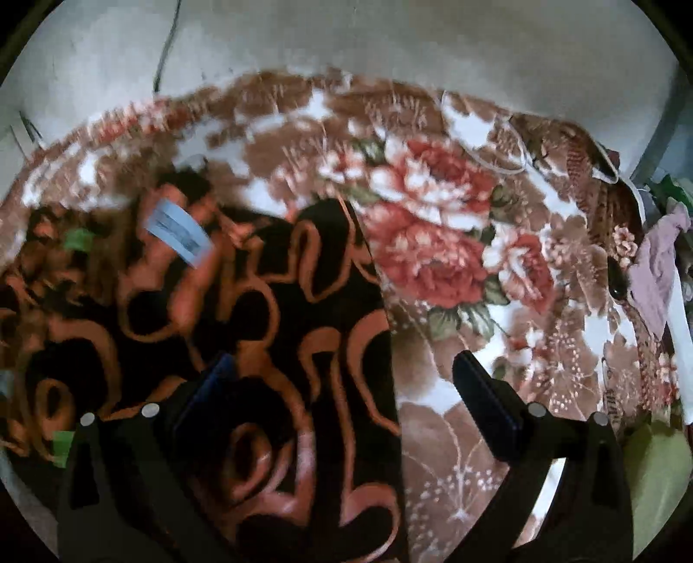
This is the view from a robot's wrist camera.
the surface at (x=448, y=493) depth estimate	5.9 inches
line length the surface at (x=270, y=265) to the surface at (x=401, y=286)	5.0 inches
depth to the surface at (x=401, y=286)	10.0 inches
the surface at (x=538, y=377) to the surface at (x=448, y=493) straight line	5.8 inches
true distance the surface at (x=160, y=137) to the surface at (x=348, y=283)	18.5 inches
the surface at (x=416, y=251) z distance from camera	11.0 inches
depth to the surface at (x=538, y=377)	8.2 inches
